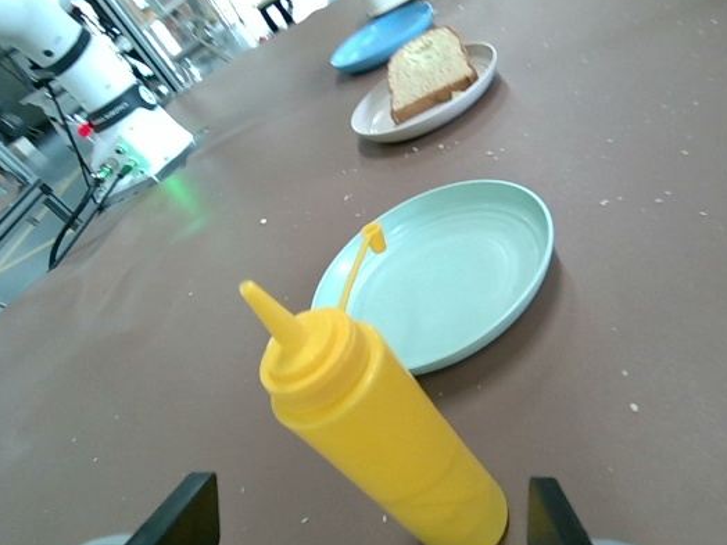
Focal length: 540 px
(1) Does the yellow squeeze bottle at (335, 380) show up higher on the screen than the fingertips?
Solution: Yes.
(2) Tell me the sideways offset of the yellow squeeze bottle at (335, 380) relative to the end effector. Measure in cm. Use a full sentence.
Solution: To line the gripper up with the yellow squeeze bottle at (335, 380), it needs to move 1.5 cm to the left.
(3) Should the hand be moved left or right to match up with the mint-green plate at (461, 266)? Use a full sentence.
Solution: Aligning the TCP with the mint-green plate at (461, 266) requires a shift to the right.
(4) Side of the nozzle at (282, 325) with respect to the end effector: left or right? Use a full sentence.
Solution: With the gripper as reference, the nozzle at (282, 325) sits to the left.
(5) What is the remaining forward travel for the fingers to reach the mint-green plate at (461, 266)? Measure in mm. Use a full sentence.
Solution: The gripper's remaining advance to be level with the mint-green plate at (461, 266) is 262 mm.
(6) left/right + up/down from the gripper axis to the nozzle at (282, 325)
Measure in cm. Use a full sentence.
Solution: To center the nozzle at (282, 325) on the tool axis, the gripper moves 3.2 cm to the left and 4.8 cm up.
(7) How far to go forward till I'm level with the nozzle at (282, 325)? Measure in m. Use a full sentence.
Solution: Ignoring sideways offset, the nozzle at (282, 325) is ahead of the fingertips along the tool axis by 0.018 m.
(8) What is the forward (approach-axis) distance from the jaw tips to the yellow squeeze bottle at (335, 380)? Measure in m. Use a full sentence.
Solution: The approach-axis offset between the TCP and the yellow squeeze bottle at (335, 380) is 0.013 m.
